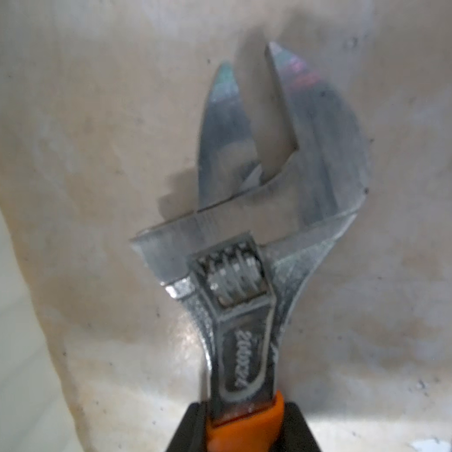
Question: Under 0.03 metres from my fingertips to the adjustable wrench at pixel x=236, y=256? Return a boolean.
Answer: False

